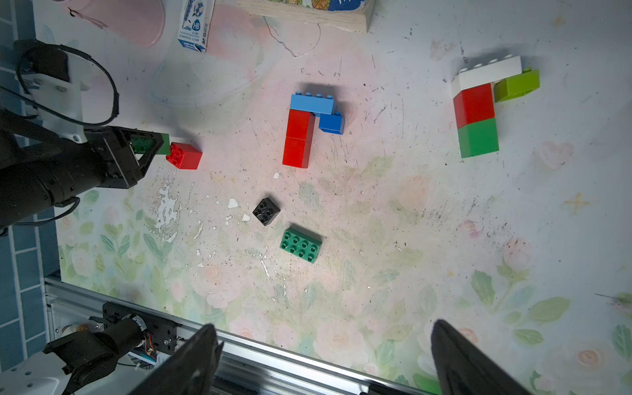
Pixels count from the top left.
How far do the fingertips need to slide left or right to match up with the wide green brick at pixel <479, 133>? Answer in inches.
7.8 inches right
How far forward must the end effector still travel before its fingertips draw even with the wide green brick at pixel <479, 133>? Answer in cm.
Around 22.5 centimetres
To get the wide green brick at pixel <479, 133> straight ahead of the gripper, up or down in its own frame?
Up
